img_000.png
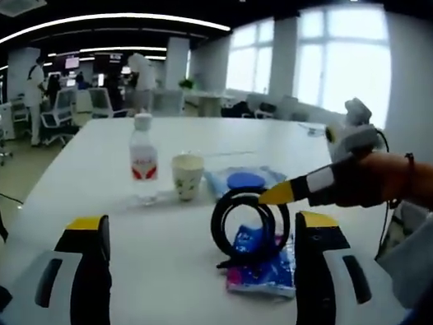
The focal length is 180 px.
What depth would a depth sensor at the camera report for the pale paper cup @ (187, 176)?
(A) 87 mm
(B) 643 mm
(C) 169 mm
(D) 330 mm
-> (D) 330 mm
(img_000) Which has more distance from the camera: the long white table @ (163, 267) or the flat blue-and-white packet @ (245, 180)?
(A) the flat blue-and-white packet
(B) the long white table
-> (A) the flat blue-and-white packet
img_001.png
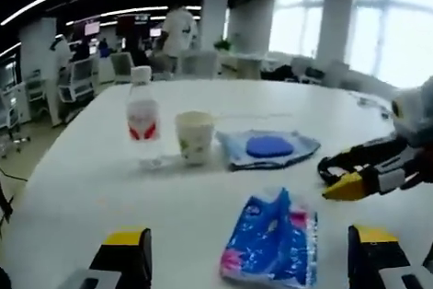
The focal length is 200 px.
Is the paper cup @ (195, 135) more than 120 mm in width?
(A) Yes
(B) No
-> (B) No
